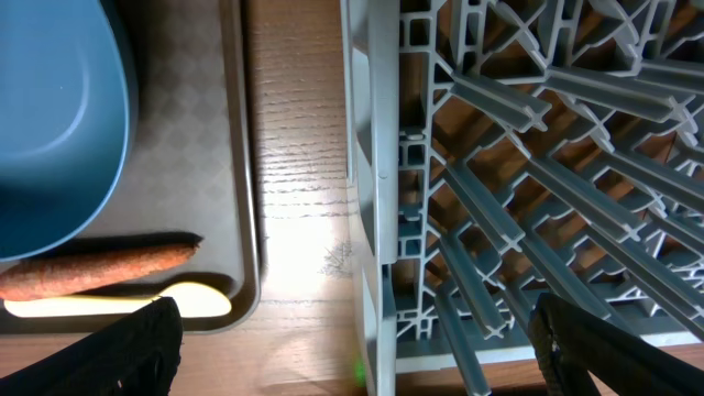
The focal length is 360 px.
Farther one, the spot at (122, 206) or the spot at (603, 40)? spot at (122, 206)
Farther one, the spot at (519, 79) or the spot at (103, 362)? spot at (519, 79)
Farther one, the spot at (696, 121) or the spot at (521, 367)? spot at (521, 367)
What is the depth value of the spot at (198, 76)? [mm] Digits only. 198
